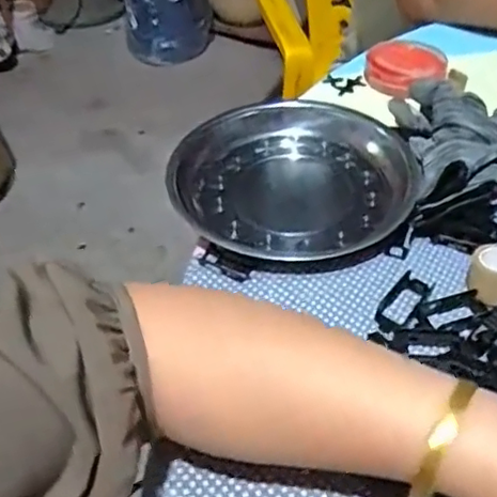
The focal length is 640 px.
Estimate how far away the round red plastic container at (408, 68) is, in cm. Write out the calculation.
Opposite edges: (364, 69), (447, 69)
Actual size: about 8.1 cm
Size in pixels = 447 - 364 = 83 px
Depth = focal length * actual size / size in pixels = 640 * 8.1 / 83 = 62.5 cm
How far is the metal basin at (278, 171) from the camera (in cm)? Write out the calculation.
Opposite edges: (165, 179), (421, 179)
Actual size: about 19.7 cm
Size in pixels = 421 - 165 = 256 px
Depth = focal length * actual size / size in pixels = 640 * 19.7 / 256 = 49.2 cm
